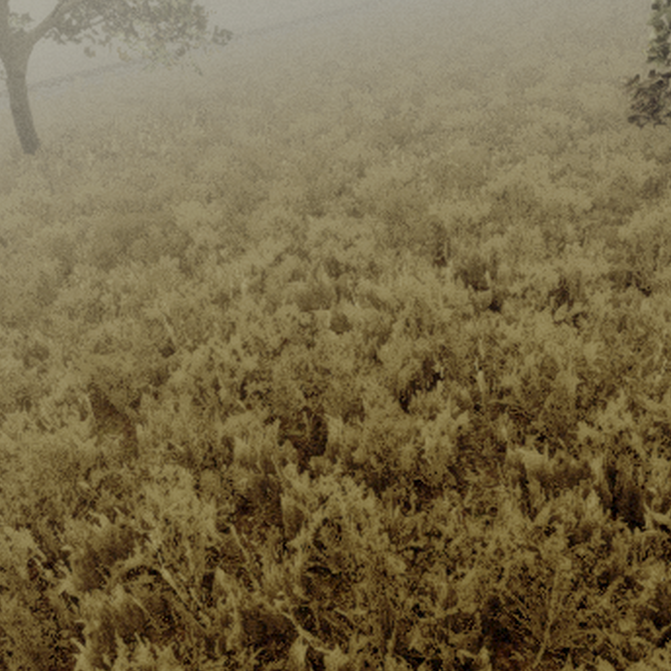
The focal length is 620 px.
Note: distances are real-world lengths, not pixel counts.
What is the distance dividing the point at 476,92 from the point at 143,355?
10.3 m

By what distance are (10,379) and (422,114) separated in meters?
9.36

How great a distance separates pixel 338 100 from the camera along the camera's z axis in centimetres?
1481

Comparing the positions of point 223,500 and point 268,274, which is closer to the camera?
point 223,500

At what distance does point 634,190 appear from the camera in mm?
7012

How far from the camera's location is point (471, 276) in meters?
6.50

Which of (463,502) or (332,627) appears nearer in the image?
(332,627)

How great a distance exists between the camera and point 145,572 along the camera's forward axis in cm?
333

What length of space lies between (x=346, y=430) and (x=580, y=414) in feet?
4.70

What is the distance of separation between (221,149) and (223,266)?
5.94 meters

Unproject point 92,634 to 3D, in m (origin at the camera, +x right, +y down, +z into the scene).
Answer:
(-1.24, 1.51, 3.11)

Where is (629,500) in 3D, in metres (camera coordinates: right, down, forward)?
(1.59, 0.89, 3.75)

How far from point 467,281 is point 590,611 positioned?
3973 millimetres

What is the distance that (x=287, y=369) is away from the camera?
15.4 ft

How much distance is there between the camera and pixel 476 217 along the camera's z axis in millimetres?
6723

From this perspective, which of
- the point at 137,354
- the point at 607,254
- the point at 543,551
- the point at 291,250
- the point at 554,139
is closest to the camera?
the point at 543,551

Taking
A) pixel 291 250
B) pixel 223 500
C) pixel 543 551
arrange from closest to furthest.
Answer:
pixel 543 551 → pixel 223 500 → pixel 291 250

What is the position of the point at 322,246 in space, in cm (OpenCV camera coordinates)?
(-18, -101, 696)

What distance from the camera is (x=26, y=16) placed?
14669 mm

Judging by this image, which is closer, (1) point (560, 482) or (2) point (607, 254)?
(1) point (560, 482)

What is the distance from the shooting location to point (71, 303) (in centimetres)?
643

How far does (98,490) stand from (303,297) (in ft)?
9.81
